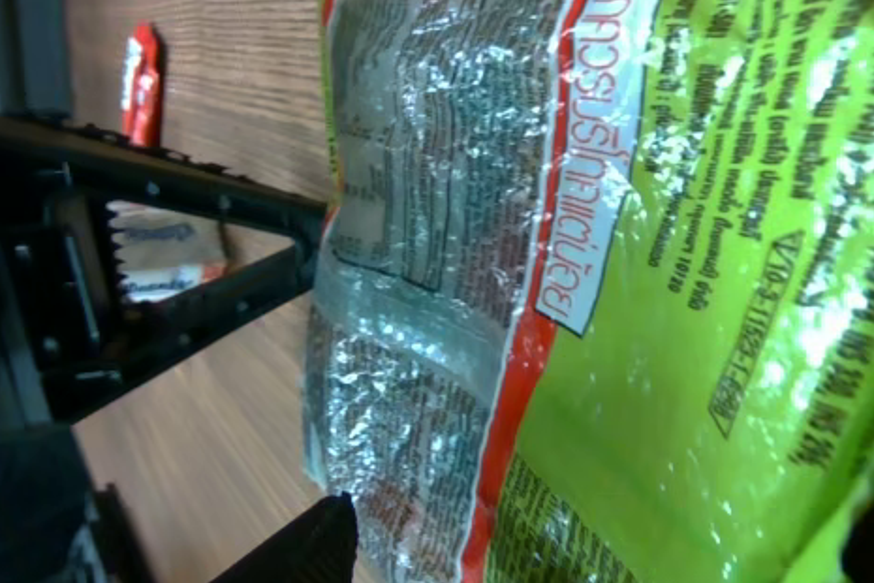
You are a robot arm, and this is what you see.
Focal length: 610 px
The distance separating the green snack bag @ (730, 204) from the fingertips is 5.9 centimetres.
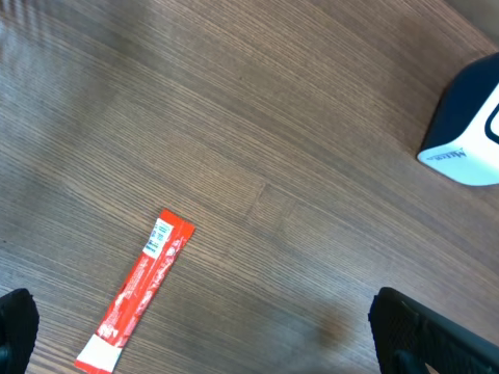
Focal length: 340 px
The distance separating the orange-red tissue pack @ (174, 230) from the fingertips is 22.1 centimetres.
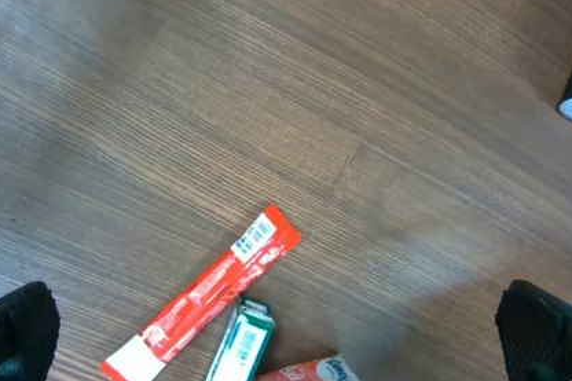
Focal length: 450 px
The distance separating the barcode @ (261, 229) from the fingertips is 21.7 centimetres.
